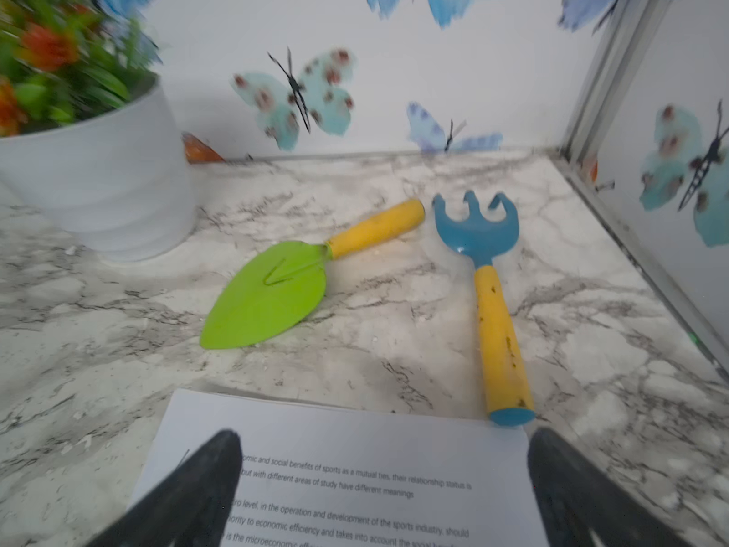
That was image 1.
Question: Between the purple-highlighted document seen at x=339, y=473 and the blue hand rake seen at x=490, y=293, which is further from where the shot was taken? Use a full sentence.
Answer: Between the blue hand rake seen at x=490, y=293 and the purple-highlighted document seen at x=339, y=473, the object deeper in the scene is the blue hand rake.

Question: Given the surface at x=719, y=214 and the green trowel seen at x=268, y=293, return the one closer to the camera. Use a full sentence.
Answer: For the surface at x=719, y=214 versus the green trowel seen at x=268, y=293, closer to the camera is the green trowel seen at x=268, y=293.

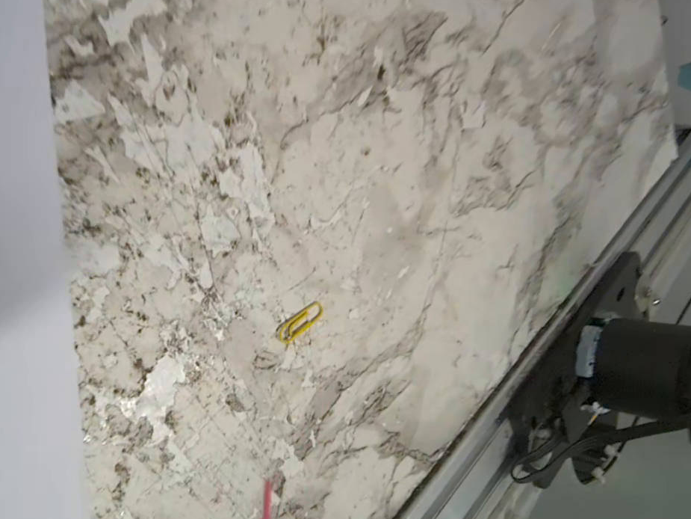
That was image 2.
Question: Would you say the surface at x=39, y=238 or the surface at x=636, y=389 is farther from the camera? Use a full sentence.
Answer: Out of the surface at x=39, y=238 and the surface at x=636, y=389, the one further from the camera is the surface at x=636, y=389.

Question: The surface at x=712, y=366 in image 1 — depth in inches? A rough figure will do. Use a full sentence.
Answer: In camera coordinates, the surface at x=712, y=366 in image 1 has a depth of 8 inches.

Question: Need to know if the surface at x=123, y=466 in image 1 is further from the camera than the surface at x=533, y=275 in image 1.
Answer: no

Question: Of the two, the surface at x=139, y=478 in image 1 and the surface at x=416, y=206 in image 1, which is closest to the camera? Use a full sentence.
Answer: Between the surface at x=139, y=478 in image 1 and the surface at x=416, y=206 in image 1, the one that comes first in depth is the surface at x=139, y=478 in image 1.

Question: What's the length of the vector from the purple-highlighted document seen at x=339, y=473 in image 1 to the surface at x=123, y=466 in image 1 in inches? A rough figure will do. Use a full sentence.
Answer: The purple-highlighted document seen at x=339, y=473 in image 1 and the surface at x=123, y=466 in image 1 are 5 inches apart.

